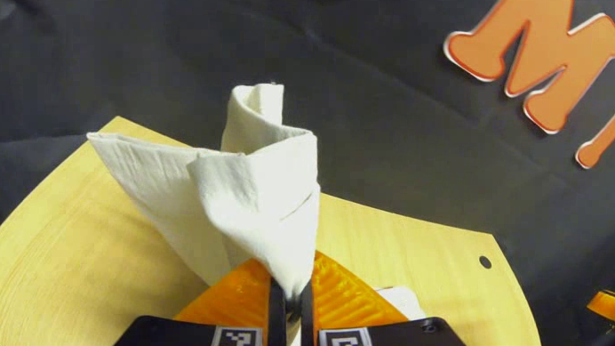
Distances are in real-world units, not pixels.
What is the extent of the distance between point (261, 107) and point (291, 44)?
0.26 m

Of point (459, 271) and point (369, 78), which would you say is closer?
point (369, 78)

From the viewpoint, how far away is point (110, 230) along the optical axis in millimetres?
325

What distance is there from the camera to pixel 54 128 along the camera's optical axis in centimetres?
40.7

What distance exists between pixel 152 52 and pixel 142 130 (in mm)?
210

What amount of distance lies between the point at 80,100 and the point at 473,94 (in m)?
0.74

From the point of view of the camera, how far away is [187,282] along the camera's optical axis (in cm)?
33.3

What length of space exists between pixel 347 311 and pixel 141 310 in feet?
1.02

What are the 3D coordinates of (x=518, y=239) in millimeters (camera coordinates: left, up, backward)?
(-725, -303, -757)

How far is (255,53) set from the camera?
0.38 metres

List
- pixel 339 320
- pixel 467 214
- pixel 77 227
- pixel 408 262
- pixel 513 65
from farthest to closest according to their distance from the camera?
pixel 467 214 → pixel 408 262 → pixel 513 65 → pixel 77 227 → pixel 339 320

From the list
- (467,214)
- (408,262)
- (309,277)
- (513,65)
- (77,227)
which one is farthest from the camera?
(467,214)

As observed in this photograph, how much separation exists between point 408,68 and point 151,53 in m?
0.42

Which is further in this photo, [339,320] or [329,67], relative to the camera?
[329,67]

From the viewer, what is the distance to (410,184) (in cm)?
59.3

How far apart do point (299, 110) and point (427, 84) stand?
0.22m

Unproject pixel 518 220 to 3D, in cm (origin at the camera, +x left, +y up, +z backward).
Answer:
(-65.5, -20.3, -69.5)

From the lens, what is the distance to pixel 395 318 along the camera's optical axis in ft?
0.27

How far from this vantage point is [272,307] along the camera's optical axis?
0.09 metres

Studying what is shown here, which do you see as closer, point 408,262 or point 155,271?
point 155,271

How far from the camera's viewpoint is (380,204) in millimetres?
656

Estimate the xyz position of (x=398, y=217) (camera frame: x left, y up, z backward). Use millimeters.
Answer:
(-228, -133, -682)

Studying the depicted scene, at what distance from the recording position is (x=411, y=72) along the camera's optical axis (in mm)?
386
